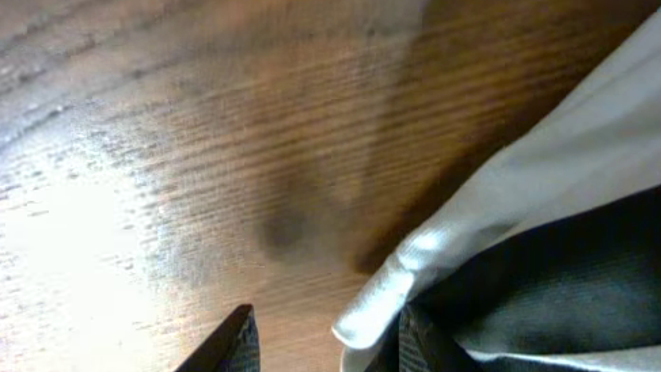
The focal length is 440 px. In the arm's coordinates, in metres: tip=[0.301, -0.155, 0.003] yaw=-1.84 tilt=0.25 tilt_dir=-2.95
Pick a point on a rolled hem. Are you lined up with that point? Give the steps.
Rolled hem: at (371, 308)
Where the gripper would land: (322, 273)
Offset right in the image ≈ 0.010 m
Offset up in the image ≈ 0.003 m
Image right, in the arm's axes = (cos(yaw), sin(yaw)) = (cos(-1.84), sin(-1.84)) = (-0.266, -0.964)
Image up, in the arm's axes = (-sin(yaw), cos(yaw)) = (0.964, -0.266)
Move = offset right * image right + offset up * image up = 0.010 * (-0.266, -0.964) + 0.003 * (0.964, -0.266) = (0.000, -0.010) m
Goal = tip + move = (0.301, -0.155) + (0.000, -0.010) = (0.301, -0.165) m
Distance to move = sqrt(0.000^2 + (-0.010)^2) = 0.010 m
Lined up (within 0.02 m)? 0.010 < 0.02, so yes
